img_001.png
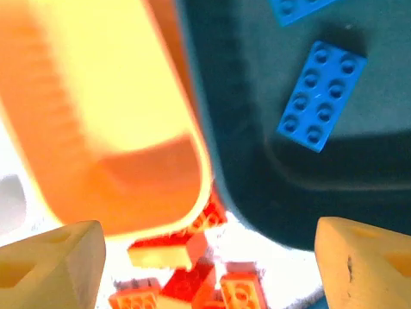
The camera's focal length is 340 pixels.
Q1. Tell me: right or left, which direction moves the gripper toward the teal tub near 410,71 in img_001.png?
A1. Right.

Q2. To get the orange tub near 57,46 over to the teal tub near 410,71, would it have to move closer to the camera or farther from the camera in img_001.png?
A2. Closer.

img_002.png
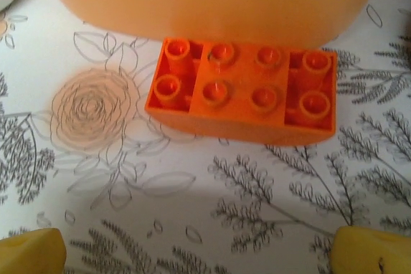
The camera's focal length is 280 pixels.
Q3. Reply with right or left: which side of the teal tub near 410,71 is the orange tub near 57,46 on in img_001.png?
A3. Left.

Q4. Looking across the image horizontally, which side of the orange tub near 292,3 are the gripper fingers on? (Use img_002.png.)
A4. Left.

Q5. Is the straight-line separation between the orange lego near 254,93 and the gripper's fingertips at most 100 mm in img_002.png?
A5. Yes.

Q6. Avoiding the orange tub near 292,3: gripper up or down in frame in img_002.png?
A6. Down.

